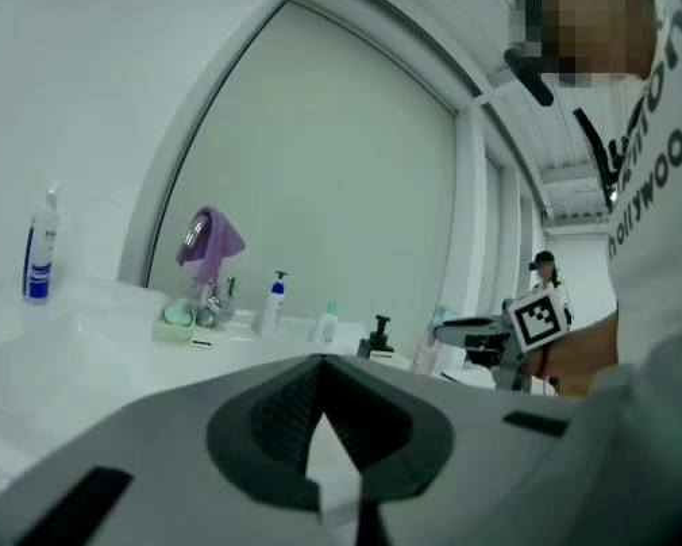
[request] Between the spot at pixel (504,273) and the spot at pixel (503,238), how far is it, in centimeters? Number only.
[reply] 36.9
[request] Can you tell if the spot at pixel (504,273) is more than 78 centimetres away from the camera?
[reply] yes
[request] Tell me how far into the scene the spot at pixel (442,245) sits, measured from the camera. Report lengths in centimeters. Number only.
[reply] 130.0
